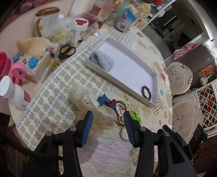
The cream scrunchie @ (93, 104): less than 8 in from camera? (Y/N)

Y

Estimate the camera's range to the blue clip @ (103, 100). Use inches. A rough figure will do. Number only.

9

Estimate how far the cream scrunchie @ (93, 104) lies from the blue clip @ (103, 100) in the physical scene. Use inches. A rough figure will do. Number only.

3

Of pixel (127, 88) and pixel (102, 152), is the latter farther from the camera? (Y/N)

N

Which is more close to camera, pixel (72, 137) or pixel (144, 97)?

pixel (72, 137)

